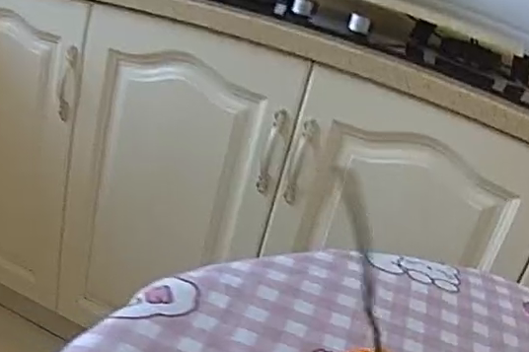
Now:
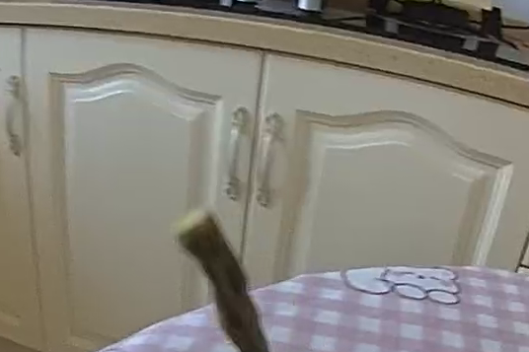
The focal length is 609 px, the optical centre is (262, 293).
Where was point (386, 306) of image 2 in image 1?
[399, 283]
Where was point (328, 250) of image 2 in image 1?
hidden
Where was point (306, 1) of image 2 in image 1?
[355, 22]
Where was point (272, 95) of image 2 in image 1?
[313, 102]
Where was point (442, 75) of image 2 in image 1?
[469, 108]
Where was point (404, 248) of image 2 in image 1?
hidden
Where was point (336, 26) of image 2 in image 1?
[379, 49]
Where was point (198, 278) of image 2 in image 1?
hidden
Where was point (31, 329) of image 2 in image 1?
[45, 288]
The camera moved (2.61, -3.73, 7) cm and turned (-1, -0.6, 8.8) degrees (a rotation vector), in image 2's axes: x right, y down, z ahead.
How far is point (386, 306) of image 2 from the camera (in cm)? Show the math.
Match in image 1: (399, 283)
Lens distortion: small
With the camera's turn undone = (399, 283) rotated by (1, 0.6, -8.8) degrees = (402, 251)
Disparity in y = 251 − 306 = -55 px
Pixels from centre = 251 − 293 = -42 px
Depth = (focal length × move down − pixels from centre × move ahead) / disparity = (609 × (-3.73) − (-42) × 7) / (-55) = (-2271.57 − (-294)) / (-55) = -1977.57 / (-55) = 36.0 cm
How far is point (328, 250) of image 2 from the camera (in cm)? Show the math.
Match in image 1: hidden, so can't triangulate
Depth ≈ 90.3 cm
